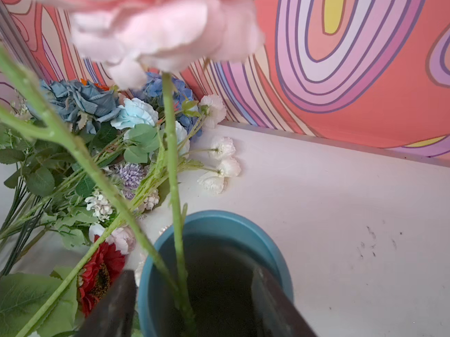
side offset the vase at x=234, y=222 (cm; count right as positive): 2.3
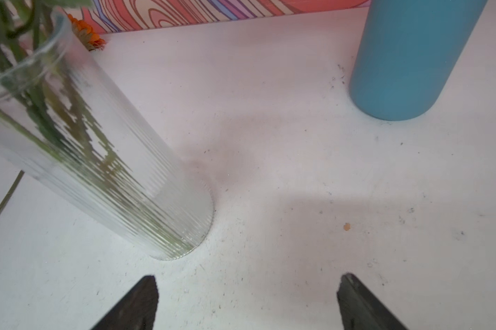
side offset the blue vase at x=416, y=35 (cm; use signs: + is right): 15.0
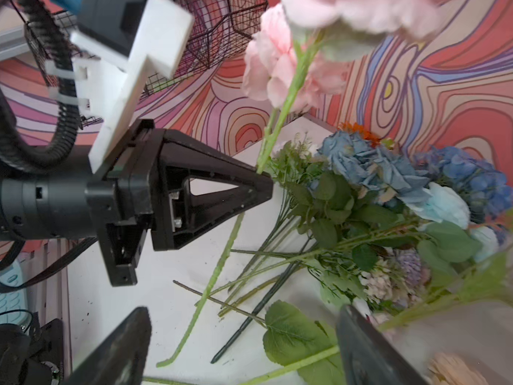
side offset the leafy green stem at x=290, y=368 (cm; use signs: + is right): 6.0
